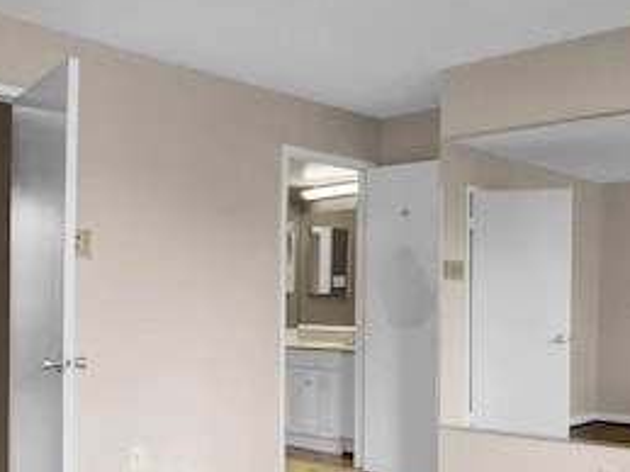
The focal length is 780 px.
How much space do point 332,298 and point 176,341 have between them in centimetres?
230

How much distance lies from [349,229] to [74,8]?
3076 millimetres

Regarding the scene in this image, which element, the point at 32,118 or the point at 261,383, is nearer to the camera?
the point at 32,118

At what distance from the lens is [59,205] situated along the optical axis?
127 inches

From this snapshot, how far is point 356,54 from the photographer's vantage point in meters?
4.19

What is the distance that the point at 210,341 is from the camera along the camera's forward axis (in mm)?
4567

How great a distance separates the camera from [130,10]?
3.80 m

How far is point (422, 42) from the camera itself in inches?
155

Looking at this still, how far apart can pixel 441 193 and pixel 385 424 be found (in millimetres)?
1676

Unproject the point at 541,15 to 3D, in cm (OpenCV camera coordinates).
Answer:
(102, -99, 348)

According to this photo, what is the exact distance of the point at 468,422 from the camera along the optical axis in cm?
416

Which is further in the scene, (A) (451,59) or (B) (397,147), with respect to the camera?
(B) (397,147)

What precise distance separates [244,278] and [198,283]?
31 cm

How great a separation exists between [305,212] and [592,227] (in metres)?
3.35

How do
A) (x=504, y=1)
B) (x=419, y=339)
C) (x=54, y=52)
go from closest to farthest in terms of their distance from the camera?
(x=504, y=1)
(x=54, y=52)
(x=419, y=339)

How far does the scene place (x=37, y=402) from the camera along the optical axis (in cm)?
341

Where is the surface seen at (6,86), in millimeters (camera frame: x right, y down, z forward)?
(-1331, -646, 3911)

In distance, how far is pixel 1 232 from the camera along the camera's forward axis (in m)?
4.38

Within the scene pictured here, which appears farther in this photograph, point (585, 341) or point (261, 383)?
point (261, 383)

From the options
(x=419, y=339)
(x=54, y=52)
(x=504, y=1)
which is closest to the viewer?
(x=504, y=1)

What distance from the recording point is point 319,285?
6.62 metres

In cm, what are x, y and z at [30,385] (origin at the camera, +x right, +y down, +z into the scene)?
(-115, 64, 351)

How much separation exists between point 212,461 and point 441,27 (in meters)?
2.64
